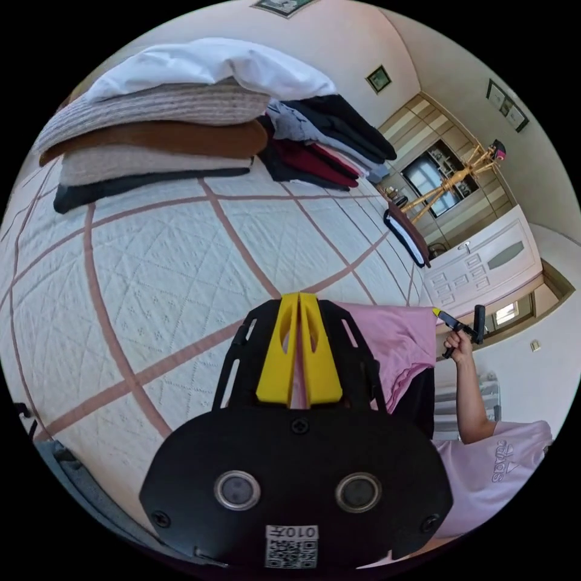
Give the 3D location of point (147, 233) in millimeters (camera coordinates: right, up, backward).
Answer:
(-167, 73, -145)

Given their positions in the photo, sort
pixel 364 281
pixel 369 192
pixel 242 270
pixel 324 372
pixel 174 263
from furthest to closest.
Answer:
1. pixel 369 192
2. pixel 364 281
3. pixel 242 270
4. pixel 174 263
5. pixel 324 372

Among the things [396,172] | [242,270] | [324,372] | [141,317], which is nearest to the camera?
[324,372]

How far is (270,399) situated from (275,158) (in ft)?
1.414

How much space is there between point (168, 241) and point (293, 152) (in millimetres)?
318

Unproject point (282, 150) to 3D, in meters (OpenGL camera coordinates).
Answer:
(-0.021, 0.331, -0.299)

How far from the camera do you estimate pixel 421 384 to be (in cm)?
38.1

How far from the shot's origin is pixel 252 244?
8.50 inches

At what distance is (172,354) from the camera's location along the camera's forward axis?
4.87 inches

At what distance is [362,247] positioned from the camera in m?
0.384

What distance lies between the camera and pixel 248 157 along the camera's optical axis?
0.763ft

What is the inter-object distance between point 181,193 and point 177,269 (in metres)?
0.129

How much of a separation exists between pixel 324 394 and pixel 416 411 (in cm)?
50.9

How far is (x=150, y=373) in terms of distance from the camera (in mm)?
107

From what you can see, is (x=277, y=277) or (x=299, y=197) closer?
(x=277, y=277)

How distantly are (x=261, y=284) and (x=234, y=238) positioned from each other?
0.073 metres

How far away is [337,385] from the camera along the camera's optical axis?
2.53 inches

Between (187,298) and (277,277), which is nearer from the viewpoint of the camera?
(187,298)

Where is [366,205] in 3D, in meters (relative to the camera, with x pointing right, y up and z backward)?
(0.298, 0.368, -0.585)

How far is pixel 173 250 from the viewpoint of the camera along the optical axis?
0.517ft

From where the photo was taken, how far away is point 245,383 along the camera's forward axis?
0.215 ft

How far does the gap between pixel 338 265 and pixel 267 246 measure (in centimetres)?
13.5

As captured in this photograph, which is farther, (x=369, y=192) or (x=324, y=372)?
(x=369, y=192)
